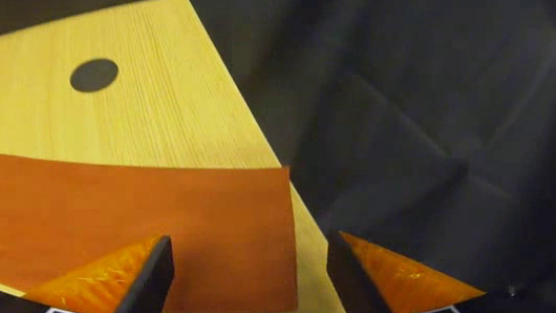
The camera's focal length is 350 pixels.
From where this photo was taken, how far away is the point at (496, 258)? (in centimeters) I'd say 49.7 cm.
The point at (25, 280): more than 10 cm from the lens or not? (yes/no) Yes
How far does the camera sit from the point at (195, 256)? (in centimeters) Roughly 22.0 cm from the viewpoint.
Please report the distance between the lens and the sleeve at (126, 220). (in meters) 0.227 m or so.
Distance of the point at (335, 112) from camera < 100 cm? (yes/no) Yes
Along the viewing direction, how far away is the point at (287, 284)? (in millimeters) Around 216 mm.
